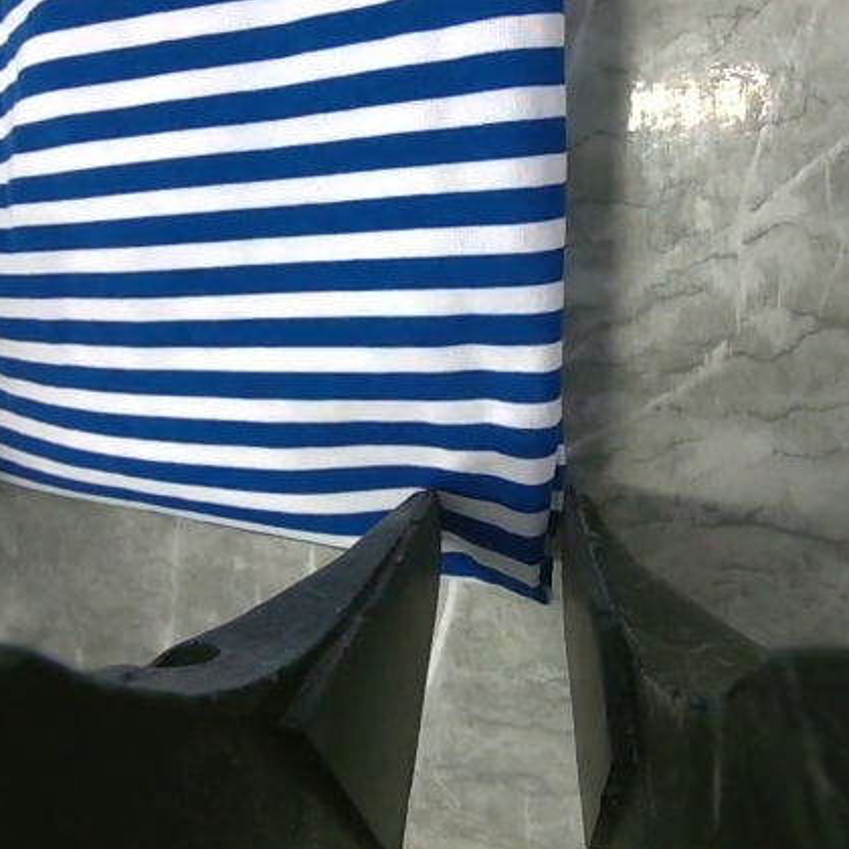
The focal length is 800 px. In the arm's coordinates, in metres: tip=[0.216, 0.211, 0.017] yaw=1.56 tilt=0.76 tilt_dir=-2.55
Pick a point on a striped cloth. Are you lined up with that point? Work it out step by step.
Striped cloth: pixel (217, 197)
Going straight down, the gripper lands at: (499, 514)
Offset right in the image ≈ -0.053 m
Offset up in the image ≈ 0.057 m
Image right, in the arm's axes = (cos(yaw), sin(yaw)) = (cos(1.56), sin(1.56)) = (0.011, 1.000)
Image up, in the arm's axes = (-sin(yaw), cos(yaw)) = (-1.000, 0.011)
Move = offset right × image right + offset up × image up = -0.053 × (0.011, 1.000) + 0.057 × (-1.000, 0.011) = (-0.058, -0.052) m
Target = tip + move = (0.216, 0.211) + (-0.058, -0.052) = (0.158, 0.159) m
Distance to move = √((-0.058)² + (-0.052)²) = 0.078 m
Lined up (within 0.02 m)? 0.078 ≥ 0.02, so no
